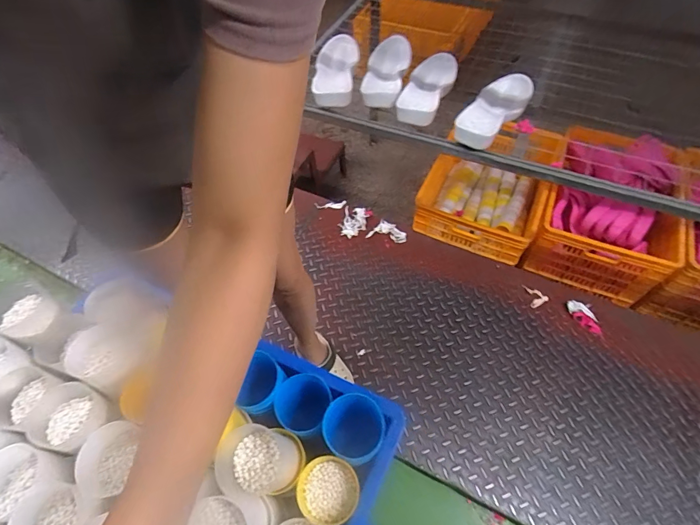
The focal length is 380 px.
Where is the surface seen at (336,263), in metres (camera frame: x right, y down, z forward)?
(-0.045, 0.004, 1.233)

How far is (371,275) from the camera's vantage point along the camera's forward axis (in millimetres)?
1211

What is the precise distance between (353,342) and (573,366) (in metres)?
0.590

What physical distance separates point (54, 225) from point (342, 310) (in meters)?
1.214

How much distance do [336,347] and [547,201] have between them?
0.931 m

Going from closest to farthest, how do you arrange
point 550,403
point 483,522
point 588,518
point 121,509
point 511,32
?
point 121,509
point 483,522
point 588,518
point 550,403
point 511,32

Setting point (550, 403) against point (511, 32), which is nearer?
point (550, 403)

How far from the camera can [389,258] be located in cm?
123.5

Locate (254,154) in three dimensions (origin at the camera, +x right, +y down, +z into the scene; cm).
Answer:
(-5.9, -6.6, 23.5)

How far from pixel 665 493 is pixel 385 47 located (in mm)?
1335

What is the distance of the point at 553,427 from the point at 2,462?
1037 millimetres

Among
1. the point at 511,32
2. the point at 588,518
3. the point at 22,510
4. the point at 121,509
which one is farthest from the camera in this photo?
the point at 511,32

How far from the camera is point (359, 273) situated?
1214 mm

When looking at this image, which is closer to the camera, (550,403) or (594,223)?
(550,403)

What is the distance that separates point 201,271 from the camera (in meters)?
0.263

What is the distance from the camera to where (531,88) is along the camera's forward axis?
3.381 feet

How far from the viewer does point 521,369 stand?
1020 millimetres

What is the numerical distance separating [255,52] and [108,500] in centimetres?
41.2

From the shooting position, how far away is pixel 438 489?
21.68 inches

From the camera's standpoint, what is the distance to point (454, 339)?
1.078 m

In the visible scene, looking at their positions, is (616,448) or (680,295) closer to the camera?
(616,448)

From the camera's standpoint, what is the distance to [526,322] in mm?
1079

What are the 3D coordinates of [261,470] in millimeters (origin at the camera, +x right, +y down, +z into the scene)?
(-86, 202, 372)
